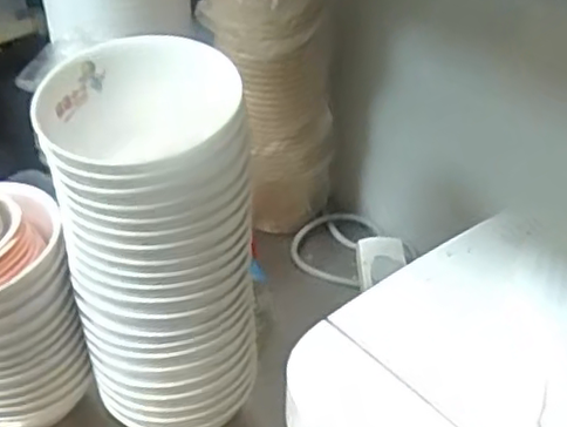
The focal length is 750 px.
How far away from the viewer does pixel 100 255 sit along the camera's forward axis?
536 millimetres

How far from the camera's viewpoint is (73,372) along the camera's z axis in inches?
26.11

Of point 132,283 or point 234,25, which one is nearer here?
point 132,283

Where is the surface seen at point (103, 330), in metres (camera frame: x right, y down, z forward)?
(-0.139, 0.090, 0.577)

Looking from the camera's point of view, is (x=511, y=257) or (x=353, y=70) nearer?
(x=511, y=257)

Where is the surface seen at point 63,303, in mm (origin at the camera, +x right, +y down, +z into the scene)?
(-181, 74, 615)

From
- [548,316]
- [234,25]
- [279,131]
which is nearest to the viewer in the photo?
[548,316]

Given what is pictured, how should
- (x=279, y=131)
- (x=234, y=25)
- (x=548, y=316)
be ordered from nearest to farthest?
1. (x=548, y=316)
2. (x=234, y=25)
3. (x=279, y=131)

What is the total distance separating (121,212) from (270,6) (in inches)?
11.63

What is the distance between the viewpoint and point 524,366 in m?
0.498

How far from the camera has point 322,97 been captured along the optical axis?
81.8 centimetres

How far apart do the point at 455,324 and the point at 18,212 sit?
0.348 m

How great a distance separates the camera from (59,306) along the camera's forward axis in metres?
0.613

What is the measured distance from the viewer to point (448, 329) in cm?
52.9

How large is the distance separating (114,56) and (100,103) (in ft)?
0.157

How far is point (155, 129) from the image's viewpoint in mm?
628

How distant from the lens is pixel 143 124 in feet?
2.043

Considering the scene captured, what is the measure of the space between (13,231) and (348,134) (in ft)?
1.356

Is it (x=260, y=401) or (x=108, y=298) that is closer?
(x=108, y=298)

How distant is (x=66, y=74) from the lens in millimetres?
562

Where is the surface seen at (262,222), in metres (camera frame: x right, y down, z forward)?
(-0.025, 0.011, 0.928)

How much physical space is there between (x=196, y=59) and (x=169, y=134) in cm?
8.2

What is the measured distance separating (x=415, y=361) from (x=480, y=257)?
124mm
